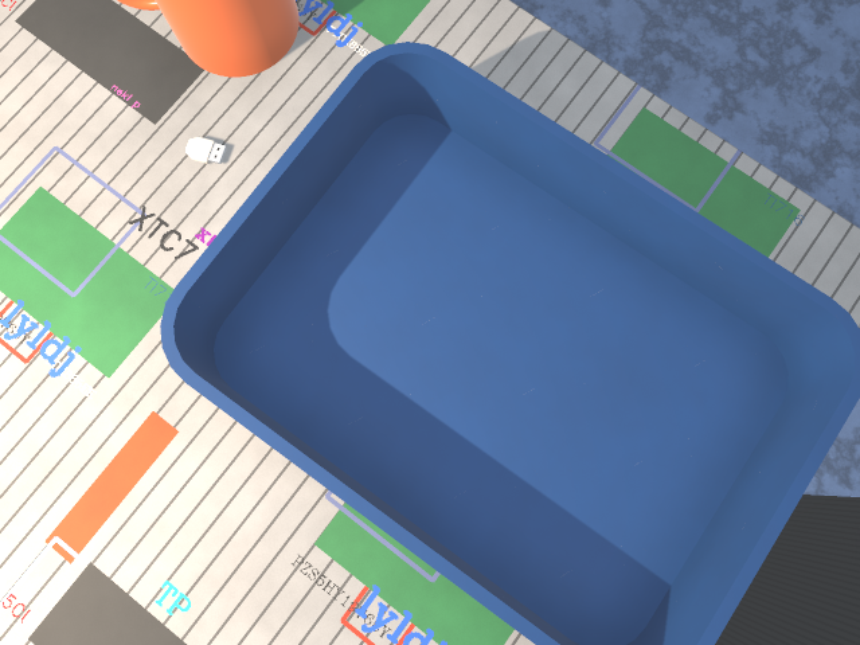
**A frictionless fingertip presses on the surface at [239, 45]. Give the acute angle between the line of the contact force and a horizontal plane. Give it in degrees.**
0 deg.

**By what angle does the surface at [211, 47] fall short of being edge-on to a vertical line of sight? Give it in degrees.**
0 deg.

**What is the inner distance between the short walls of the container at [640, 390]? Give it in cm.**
34.5 cm.

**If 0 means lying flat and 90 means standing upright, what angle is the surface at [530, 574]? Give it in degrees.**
0 deg.

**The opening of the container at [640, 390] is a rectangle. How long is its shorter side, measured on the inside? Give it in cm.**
24.4 cm.

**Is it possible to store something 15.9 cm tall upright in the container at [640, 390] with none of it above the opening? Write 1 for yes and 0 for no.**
0

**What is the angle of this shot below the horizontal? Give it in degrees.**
78 deg.

